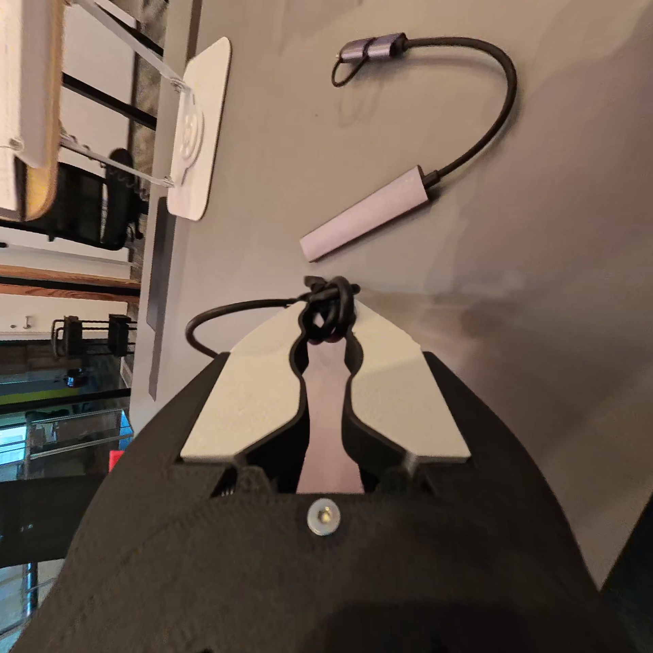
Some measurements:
- point x=134, y=147 depth from viewpoint: 348.6 centimeters
- point x=20, y=512 depth: 80.7 centimeters
- point x=330, y=39 distance from viewpoint: 22.4 centimeters
- farther from lens, point x=3, y=370 or point x=286, y=175: point x=3, y=370
- point x=442, y=162 distance from lens: 16.1 centimeters
- distance between point x=442, y=162 and point x=601, y=60: 6.8 centimeters
- point x=20, y=512–point x=330, y=39 distance: 133.2 centimeters
